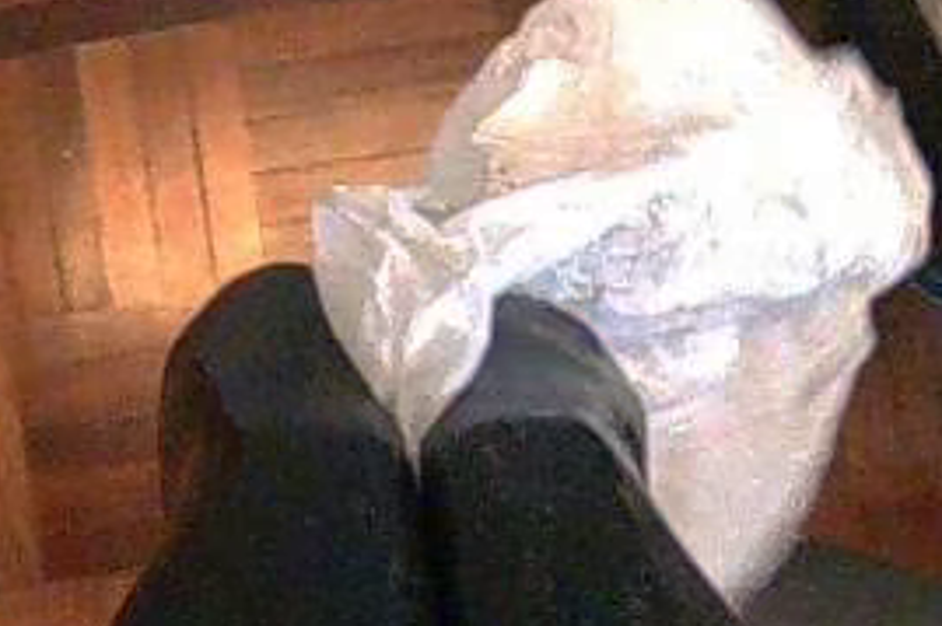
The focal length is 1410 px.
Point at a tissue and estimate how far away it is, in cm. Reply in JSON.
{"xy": [670, 232], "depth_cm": 10.6}
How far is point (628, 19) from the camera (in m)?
0.12
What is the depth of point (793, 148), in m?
0.11
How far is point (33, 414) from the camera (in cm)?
65.9
